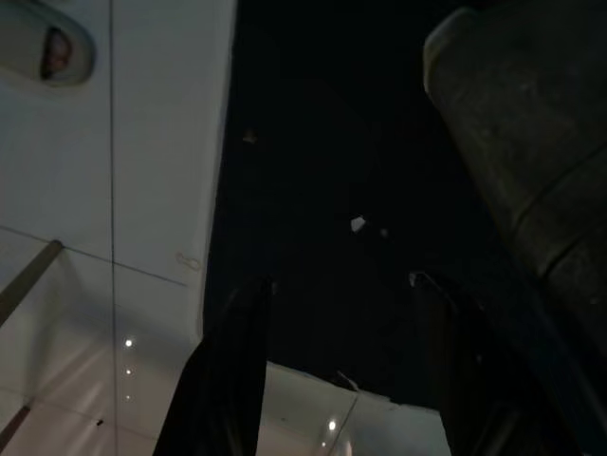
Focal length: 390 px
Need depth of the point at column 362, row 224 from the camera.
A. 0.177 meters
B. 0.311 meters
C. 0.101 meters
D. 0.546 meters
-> D
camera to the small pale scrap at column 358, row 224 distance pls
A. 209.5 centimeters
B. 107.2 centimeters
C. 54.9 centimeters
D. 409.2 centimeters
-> C
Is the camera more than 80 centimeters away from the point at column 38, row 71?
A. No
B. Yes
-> A
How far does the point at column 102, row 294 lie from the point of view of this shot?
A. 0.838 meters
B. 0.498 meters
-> A
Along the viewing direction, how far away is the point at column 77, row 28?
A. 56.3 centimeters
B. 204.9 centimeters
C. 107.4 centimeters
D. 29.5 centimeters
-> A
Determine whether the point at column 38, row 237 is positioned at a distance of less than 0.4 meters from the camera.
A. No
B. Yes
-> A
